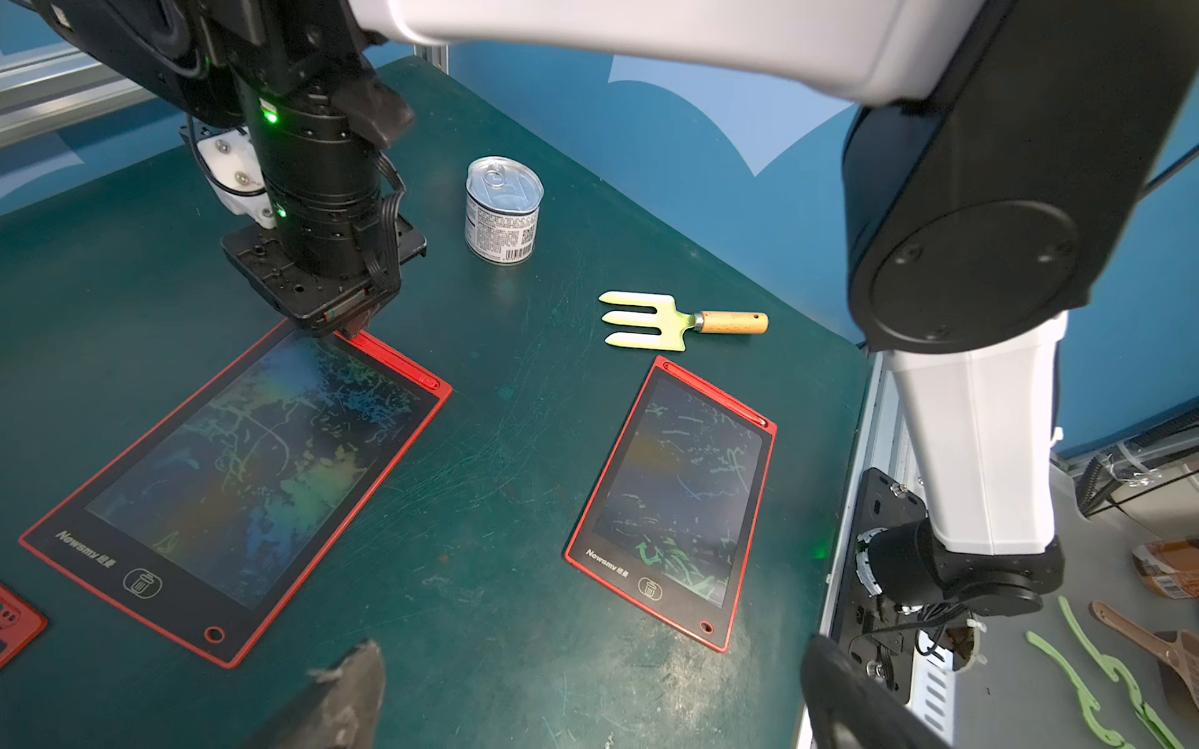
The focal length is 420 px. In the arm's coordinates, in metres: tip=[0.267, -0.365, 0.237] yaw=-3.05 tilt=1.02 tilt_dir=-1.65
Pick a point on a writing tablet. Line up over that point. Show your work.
Writing tablet: pixel (247, 474)
Spot straight below the gripper: (505, 665)
Gap right in the picture ~ -0.184 m
Gap up in the picture ~ 0.105 m
Picture right, in the arm's axes = (cos(yaw), sin(yaw)) = (cos(-3.05), sin(-3.05)) = (-0.996, -0.091)
Picture up, in the arm's axes = (-sin(yaw), cos(yaw)) = (0.091, -0.996)
Move = gap right * picture right + gap up * picture up = -0.184 * (-0.996, -0.091) + 0.105 * (0.091, -0.996) = (0.193, -0.088) m
Goal = tip + move = (0.267, -0.365) + (0.193, -0.088) = (0.460, -0.453) m
Length of the move = sqrt(0.193**2 + (-0.088)**2) = 0.212 m
Lined up to begin with (within 0.02 m)? 0.212 >= 0.02, so no
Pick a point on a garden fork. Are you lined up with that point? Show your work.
Garden fork: pixel (649, 321)
Spot straight below the gripper: (505, 665)
Gap right in the picture ~ 0.122 m
Gap up in the picture ~ 0.295 m
Picture right, in the arm's axes = (cos(yaw), sin(yaw)) = (cos(-3.05), sin(-3.05)) = (-0.996, -0.091)
Picture up, in the arm's axes = (-sin(yaw), cos(yaw)) = (0.091, -0.996)
Move = gap right * picture right + gap up * picture up = 0.122 * (-0.996, -0.091) + 0.295 * (0.091, -0.996) = (-0.095, -0.305) m
Goal = tip + move = (0.267, -0.365) + (-0.095, -0.305) = (0.172, -0.670) m
Length of the move = sqrt((-0.095)**2 + (-0.305)**2) = 0.319 m
Lined up (within 0.02 m)? 0.319 >= 0.02, so no
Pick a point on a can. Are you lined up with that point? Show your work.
Can: pixel (503, 210)
Spot straight below the gripper: (505, 665)
Gap right in the picture ~ -0.041 m
Gap up in the picture ~ 0.337 m
Picture right, in the arm's axes = (cos(yaw), sin(yaw)) = (cos(-3.05), sin(-3.05)) = (-0.996, -0.091)
Picture up, in the arm's axes = (-sin(yaw), cos(yaw)) = (0.091, -0.996)
Move = gap right * picture right + gap up * picture up = -0.041 * (-0.996, -0.091) + 0.337 * (0.091, -0.996) = (0.072, -0.332) m
Goal = tip + move = (0.267, -0.365) + (0.072, -0.332) = (0.339, -0.697) m
Length of the move = sqrt(0.072**2 + (-0.332)**2) = 0.340 m
Lined up (within 0.02 m)? 0.340 >= 0.02, so no
